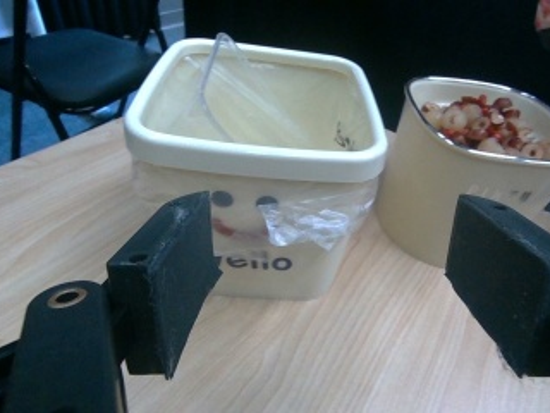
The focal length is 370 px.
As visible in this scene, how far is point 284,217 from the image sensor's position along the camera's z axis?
0.736 feet

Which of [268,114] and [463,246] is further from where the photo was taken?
[268,114]

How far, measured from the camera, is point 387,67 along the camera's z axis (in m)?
1.231

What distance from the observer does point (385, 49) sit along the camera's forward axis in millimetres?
1215

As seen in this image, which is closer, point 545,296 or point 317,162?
point 545,296

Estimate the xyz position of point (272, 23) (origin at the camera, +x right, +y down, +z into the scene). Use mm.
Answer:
(-8, -699, 1418)

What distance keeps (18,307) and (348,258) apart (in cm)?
26.5

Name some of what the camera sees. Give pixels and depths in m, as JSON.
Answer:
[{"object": "square cream tub", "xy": [255, 162], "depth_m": 0.205}]

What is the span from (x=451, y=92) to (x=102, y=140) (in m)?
0.391

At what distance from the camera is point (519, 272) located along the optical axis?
0.074 meters

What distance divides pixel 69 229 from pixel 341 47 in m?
1.216

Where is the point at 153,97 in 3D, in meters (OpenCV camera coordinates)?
(-0.078, -0.071, 0.246)

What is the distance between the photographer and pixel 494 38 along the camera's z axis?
0.925 meters

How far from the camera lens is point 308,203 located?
0.735 feet

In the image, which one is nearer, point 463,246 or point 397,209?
point 463,246

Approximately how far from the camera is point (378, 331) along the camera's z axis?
289 millimetres

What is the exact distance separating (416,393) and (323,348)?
0.233 ft

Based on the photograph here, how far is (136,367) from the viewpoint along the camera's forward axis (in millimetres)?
76
